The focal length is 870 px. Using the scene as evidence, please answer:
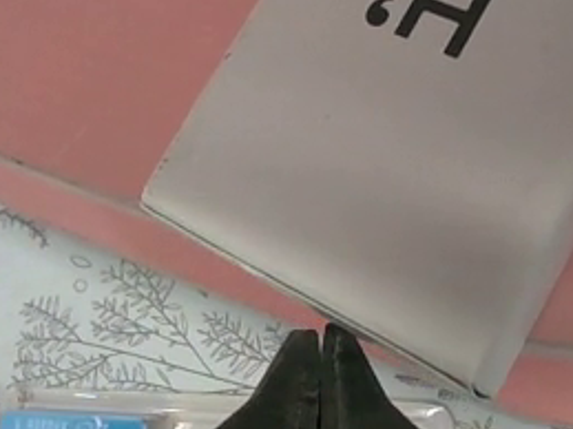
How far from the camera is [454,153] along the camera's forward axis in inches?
4.86

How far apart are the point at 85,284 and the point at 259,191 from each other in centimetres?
28.5

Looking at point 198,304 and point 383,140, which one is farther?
point 198,304

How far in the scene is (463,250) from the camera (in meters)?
0.118

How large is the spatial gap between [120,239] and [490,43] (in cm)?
26.0

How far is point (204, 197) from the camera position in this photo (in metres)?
0.129

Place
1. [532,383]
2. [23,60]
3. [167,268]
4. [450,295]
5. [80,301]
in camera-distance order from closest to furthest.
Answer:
1. [450,295]
2. [23,60]
3. [532,383]
4. [167,268]
5. [80,301]

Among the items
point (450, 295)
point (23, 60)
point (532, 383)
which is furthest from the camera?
point (532, 383)

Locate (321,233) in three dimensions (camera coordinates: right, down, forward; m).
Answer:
(0.005, 0.003, 0.123)

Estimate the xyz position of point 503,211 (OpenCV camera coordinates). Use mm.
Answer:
(30, 0, 119)

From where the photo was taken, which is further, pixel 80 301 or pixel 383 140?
pixel 80 301

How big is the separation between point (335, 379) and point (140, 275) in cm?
28.1

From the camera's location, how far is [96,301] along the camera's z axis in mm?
392

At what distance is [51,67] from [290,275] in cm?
9.1

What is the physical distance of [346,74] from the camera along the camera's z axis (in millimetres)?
132

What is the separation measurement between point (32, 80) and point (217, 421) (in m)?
0.204

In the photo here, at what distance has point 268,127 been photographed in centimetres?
13.1

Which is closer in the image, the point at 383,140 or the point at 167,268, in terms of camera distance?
the point at 383,140

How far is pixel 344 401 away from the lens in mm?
108

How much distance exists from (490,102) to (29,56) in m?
0.107

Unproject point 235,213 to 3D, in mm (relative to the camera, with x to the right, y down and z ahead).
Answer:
(-7, 0, 127)

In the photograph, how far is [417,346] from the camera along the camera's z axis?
0.114 meters

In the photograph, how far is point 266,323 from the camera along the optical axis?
0.363 meters
